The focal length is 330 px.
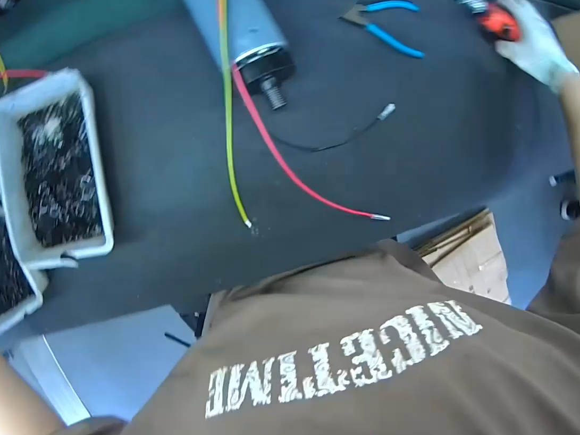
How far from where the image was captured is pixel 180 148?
0.338 meters

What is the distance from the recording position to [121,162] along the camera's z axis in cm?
33.0

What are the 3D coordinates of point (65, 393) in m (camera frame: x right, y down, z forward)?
(-1.026, 0.797, 1.074)

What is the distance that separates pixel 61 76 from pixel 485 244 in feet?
4.462

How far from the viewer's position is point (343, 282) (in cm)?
36.9

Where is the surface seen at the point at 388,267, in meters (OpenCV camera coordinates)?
(0.119, 0.060, 0.382)

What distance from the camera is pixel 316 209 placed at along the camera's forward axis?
37.2 centimetres

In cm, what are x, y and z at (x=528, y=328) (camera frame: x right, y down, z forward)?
(19.2, 8.5, 19.8)

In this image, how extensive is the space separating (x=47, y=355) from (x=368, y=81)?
1.494 meters

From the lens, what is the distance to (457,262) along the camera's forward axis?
112.0cm

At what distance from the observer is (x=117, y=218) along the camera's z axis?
339mm

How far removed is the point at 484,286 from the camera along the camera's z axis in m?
1.141

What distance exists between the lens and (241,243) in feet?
1.207

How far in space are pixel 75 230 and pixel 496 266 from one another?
1368 millimetres

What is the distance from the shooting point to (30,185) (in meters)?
0.301
